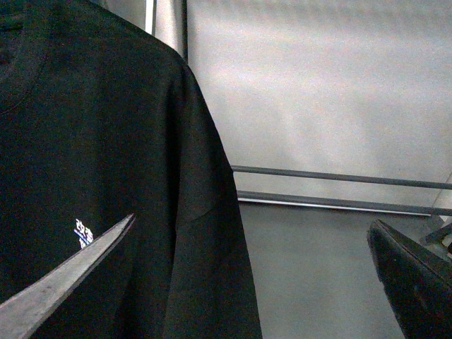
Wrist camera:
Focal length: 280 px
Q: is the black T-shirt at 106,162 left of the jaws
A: yep
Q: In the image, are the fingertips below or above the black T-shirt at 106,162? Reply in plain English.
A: In the image, the fingertips are below the black T-shirt at 106,162.
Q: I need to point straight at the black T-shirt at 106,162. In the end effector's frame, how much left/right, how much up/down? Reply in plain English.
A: The sideways and vertical offset from the gripper's axis to the black T-shirt at 106,162 is 4.0 in left and 1.3 in down.
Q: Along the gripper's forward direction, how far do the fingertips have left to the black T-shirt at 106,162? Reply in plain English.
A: Along the gripper's pointing direction, the black T-shirt at 106,162 lies ahead of the fingertips by 4.4 in.
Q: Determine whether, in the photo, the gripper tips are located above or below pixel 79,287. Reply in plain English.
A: In the photo, the gripper tips are above pixel 79,287.
